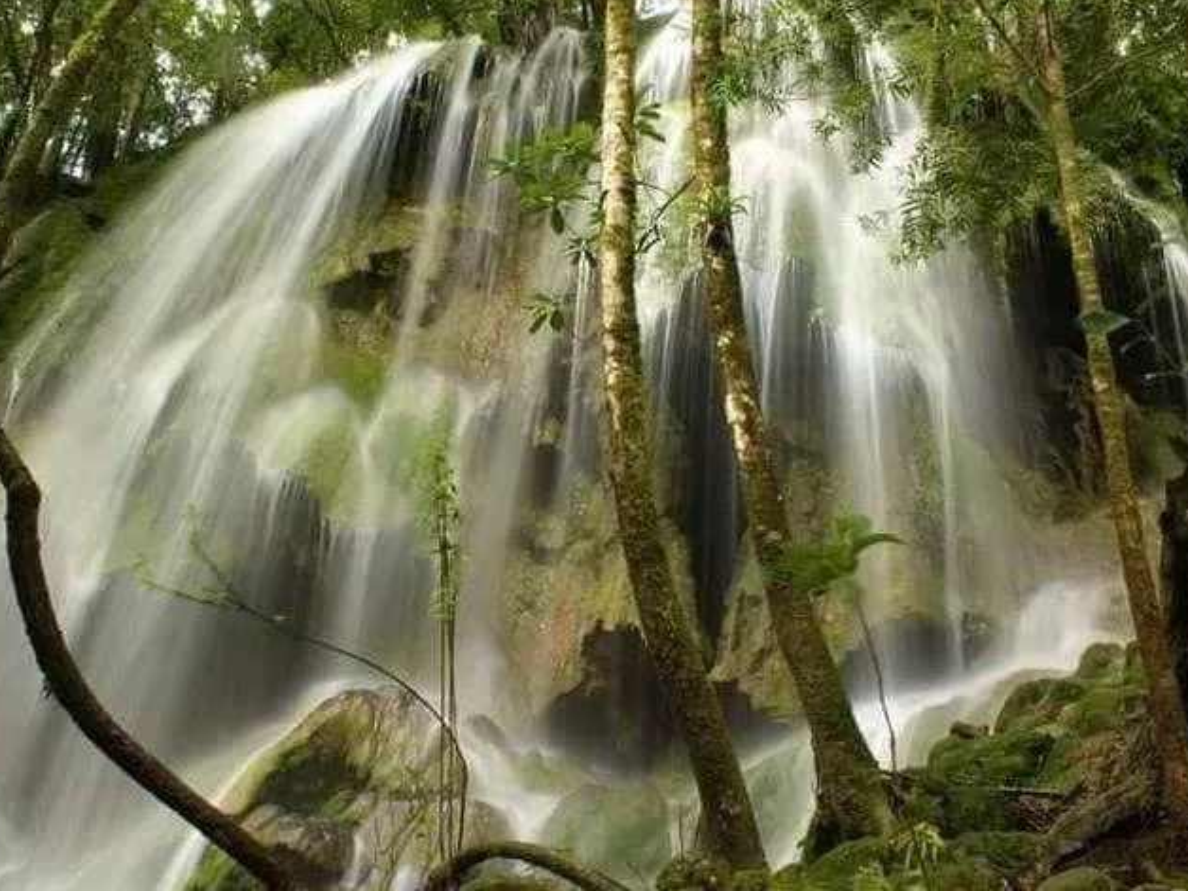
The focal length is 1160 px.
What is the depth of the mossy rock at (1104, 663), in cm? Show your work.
Opposite edges: (1077, 663), (1128, 657)
Real span: about 32.0 cm
Apparent span = sqrt((1128 - 1077)^2 + (663 - 657)^2) = 51 px
Distance from the camera = focal length * real span / apparent span = 1160 * 32.0 / 51 = 727.8 cm
